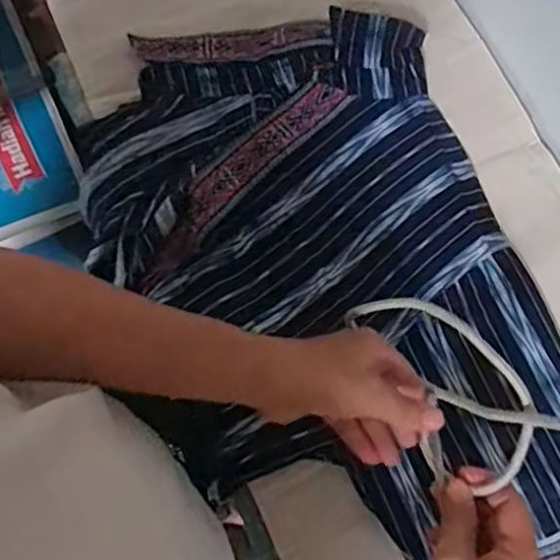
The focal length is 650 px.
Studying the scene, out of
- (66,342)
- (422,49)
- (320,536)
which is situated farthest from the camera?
(422,49)

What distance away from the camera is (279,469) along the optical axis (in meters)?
0.566

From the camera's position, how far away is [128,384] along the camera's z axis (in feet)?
1.478

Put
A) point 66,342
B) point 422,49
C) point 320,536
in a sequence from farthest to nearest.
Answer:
point 422,49
point 320,536
point 66,342

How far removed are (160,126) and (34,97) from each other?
0.914ft

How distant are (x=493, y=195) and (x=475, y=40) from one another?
168mm

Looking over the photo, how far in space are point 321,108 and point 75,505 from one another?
42.8 cm

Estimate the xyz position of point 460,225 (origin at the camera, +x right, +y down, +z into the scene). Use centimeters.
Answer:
(17.3, -5.3, 61.4)

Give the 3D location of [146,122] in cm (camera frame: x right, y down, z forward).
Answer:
(-12.6, -15.0, 60.5)

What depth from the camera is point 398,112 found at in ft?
2.053

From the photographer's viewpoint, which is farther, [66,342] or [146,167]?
[146,167]

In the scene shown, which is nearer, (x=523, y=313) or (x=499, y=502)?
(x=499, y=502)

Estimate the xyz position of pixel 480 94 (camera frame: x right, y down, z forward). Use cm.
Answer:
(20.4, -18.8, 63.0)

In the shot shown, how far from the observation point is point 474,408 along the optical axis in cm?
48.0

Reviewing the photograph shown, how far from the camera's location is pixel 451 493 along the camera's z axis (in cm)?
46.0

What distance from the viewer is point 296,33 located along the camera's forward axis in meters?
0.626

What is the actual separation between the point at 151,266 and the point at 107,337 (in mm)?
163

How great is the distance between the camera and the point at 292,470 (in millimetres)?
566

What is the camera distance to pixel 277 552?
0.564 meters

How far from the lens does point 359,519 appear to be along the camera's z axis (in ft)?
1.844

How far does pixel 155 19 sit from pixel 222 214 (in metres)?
0.232

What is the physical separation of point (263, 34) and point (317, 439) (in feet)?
1.278

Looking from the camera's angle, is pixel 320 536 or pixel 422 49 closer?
pixel 320 536
